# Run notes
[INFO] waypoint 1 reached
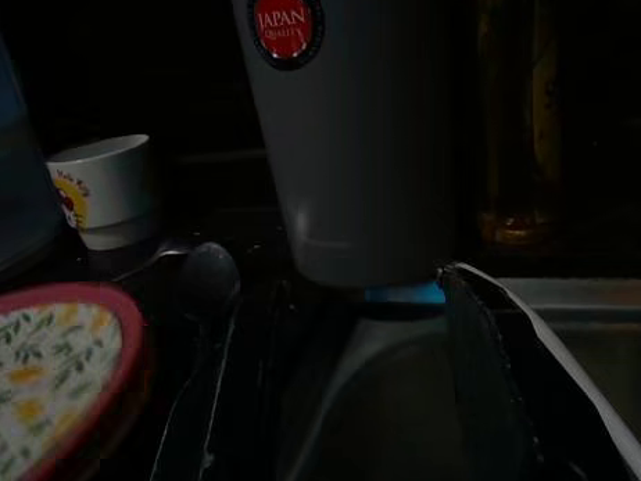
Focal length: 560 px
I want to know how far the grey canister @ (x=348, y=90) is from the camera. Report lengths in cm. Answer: 28.2 centimetres
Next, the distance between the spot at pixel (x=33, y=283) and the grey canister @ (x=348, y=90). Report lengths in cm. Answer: 30.1 centimetres
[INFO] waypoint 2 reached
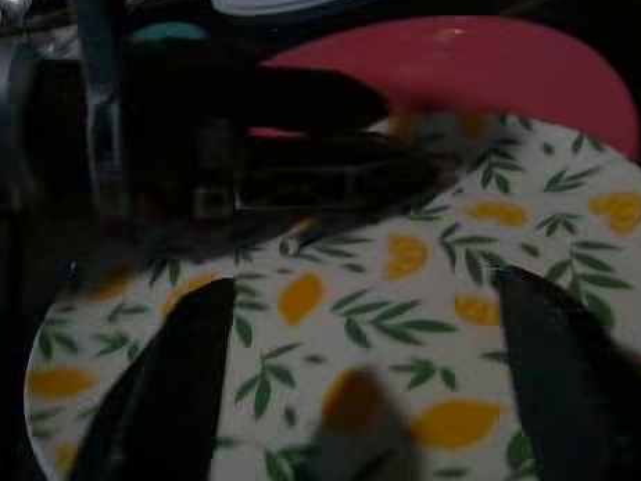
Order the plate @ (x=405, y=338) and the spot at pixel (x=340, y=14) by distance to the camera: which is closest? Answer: the plate @ (x=405, y=338)
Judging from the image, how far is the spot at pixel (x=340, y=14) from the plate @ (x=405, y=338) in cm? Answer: 30.3 centimetres
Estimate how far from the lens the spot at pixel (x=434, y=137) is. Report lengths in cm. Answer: 21.2 centimetres
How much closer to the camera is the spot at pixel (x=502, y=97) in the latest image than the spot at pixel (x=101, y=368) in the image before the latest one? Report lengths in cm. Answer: 4.0 centimetres
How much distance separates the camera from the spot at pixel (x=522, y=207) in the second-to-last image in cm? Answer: 34.4 centimetres
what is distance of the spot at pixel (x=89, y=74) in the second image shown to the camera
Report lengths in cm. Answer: 16.2 centimetres
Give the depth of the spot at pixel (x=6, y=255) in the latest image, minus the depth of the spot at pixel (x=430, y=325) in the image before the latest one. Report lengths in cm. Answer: -6.0 centimetres
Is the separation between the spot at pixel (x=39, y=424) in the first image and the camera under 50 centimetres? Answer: yep
